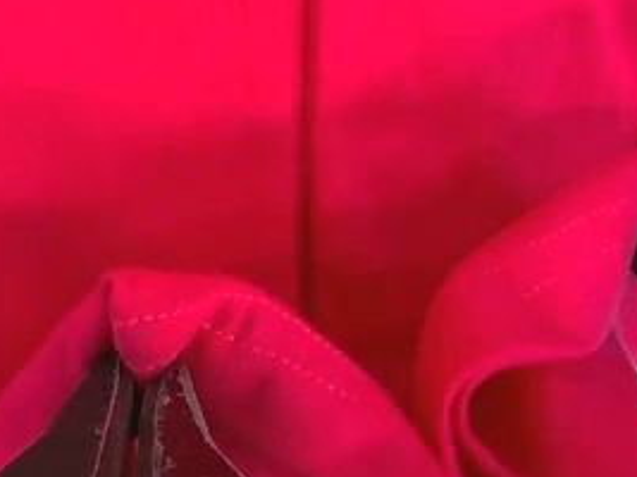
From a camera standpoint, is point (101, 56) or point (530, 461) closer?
point (101, 56)

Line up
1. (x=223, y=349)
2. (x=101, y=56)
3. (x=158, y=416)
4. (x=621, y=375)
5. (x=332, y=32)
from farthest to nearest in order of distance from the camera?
(x=621, y=375)
(x=332, y=32)
(x=101, y=56)
(x=223, y=349)
(x=158, y=416)

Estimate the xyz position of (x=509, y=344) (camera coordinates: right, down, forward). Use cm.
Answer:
(3.7, 2.1, 19.2)

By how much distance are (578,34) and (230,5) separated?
9.0 cm

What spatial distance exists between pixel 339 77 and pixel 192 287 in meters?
0.071

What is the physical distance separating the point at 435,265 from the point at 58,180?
97 mm

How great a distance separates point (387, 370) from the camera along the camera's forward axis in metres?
0.233

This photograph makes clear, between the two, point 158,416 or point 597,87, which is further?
point 597,87

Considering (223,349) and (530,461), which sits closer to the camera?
(223,349)

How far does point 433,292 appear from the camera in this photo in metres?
0.234

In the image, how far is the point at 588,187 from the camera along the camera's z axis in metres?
0.200

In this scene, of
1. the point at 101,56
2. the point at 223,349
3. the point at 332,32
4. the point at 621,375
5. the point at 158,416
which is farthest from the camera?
the point at 621,375

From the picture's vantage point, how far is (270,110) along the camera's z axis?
0.195 meters

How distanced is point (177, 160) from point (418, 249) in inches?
2.65

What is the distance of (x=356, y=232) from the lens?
0.714 feet

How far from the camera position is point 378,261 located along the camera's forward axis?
0.223m

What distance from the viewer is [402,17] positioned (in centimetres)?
20.2

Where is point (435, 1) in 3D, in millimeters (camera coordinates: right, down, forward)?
(25, -51, 205)

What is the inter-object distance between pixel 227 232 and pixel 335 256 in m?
0.029

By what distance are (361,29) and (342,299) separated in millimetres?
63

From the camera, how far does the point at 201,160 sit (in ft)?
0.631

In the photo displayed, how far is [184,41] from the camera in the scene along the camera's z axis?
18.1cm

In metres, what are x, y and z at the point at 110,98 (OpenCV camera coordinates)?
(-0.041, -0.027, 0.178)
